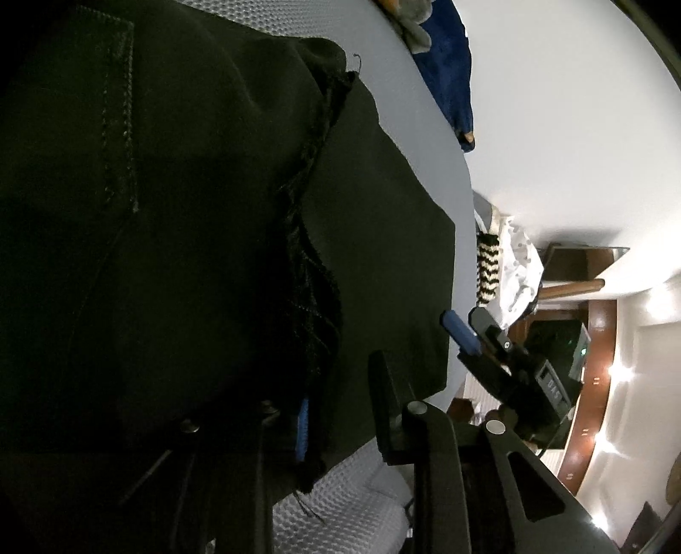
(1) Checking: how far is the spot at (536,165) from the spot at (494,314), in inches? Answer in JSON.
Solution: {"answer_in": 27.4}
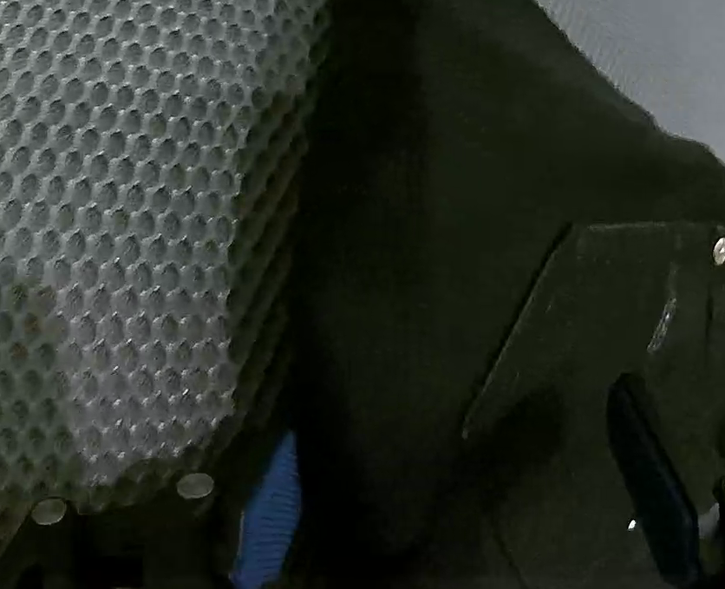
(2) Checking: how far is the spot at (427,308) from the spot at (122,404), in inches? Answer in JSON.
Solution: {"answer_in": 2.7}
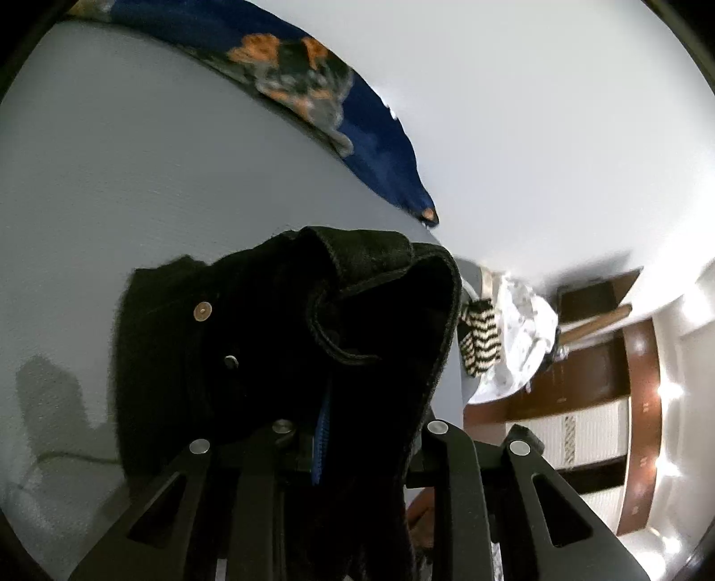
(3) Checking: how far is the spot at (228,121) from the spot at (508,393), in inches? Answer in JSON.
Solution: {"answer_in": 55.1}
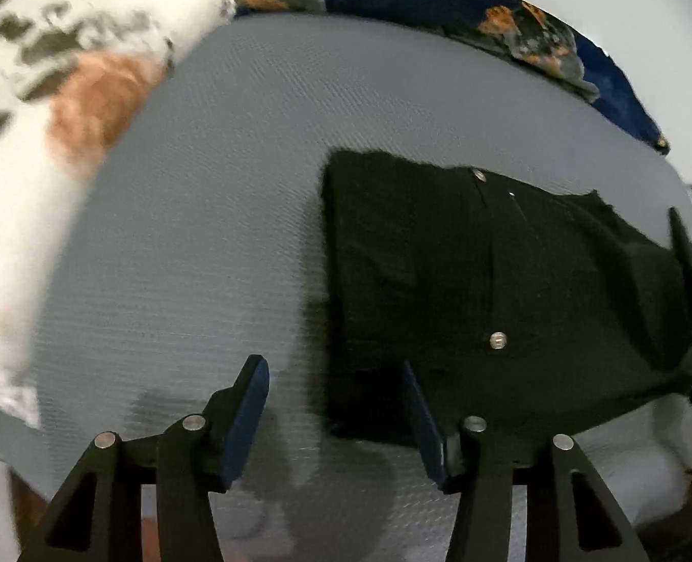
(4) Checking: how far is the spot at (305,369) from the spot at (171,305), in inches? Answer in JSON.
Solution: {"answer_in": 3.8}
